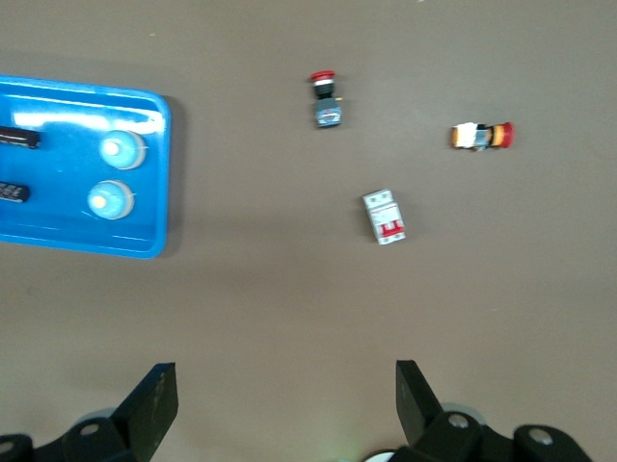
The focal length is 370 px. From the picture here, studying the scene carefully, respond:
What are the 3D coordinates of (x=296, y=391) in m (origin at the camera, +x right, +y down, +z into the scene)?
(-0.026, 0.286, 0.668)

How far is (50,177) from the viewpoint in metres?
0.620

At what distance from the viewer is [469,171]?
1.895 ft

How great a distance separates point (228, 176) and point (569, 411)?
2.322ft

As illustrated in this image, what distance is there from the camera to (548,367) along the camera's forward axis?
0.628 meters

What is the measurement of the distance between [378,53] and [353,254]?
1.022 feet

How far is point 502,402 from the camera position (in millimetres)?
645

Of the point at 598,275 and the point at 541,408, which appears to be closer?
the point at 598,275

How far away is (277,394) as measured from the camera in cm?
67.2

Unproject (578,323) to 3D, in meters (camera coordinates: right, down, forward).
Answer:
(0.444, 0.151, 0.611)

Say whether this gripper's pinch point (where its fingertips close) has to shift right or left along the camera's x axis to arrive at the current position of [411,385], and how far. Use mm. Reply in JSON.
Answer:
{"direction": "right", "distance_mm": 45}

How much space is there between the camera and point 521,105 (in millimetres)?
555

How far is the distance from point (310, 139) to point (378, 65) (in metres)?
0.148

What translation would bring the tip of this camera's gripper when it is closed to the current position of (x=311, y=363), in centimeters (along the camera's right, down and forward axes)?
(1.3, 17.1, 49.1)

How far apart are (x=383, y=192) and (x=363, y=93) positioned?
154 mm

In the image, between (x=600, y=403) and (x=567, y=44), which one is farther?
(x=600, y=403)

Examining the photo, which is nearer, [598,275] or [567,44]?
[567,44]

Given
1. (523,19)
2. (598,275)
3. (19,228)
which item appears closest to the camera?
(523,19)

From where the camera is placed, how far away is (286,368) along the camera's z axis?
2.166ft

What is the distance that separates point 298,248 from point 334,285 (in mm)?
86

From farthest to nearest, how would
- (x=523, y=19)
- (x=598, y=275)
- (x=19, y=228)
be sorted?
(x=19, y=228)
(x=598, y=275)
(x=523, y=19)

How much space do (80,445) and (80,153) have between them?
0.631m

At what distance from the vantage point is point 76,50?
22.87 inches

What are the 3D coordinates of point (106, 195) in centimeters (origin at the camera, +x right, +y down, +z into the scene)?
(-32.0, -5.8, 58.1)

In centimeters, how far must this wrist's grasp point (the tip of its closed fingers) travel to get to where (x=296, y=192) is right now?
45.4

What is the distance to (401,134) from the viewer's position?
574 mm

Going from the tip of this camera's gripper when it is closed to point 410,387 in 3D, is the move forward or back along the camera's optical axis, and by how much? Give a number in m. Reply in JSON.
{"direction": "back", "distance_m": 0.038}
